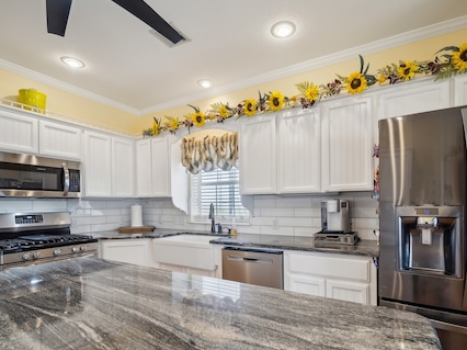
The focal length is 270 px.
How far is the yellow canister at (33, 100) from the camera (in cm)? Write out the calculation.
Opposite edges: (18, 100), (46, 100)
True span ≈ 29.4 cm
Span in pixels = 46 − 18 = 28 px
Depth = focal length × true span ÷ span in pixels = 270 × 29.4 ÷ 28 = 283.5 cm
